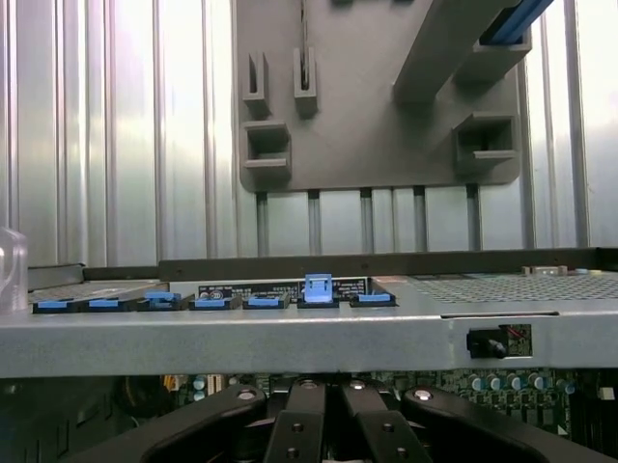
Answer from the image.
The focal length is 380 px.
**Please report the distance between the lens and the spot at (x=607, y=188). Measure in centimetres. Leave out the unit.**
28.0

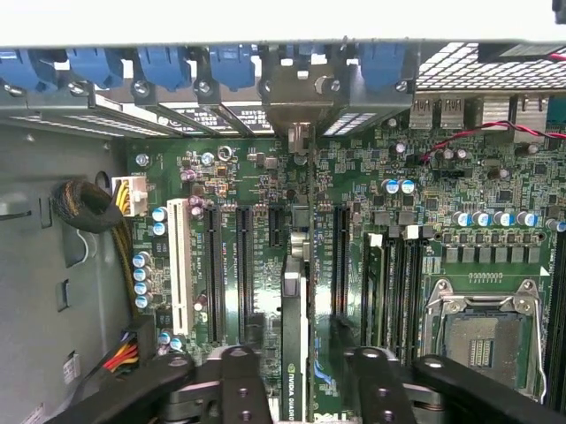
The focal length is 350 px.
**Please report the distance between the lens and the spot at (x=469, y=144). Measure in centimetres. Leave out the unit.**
21.3

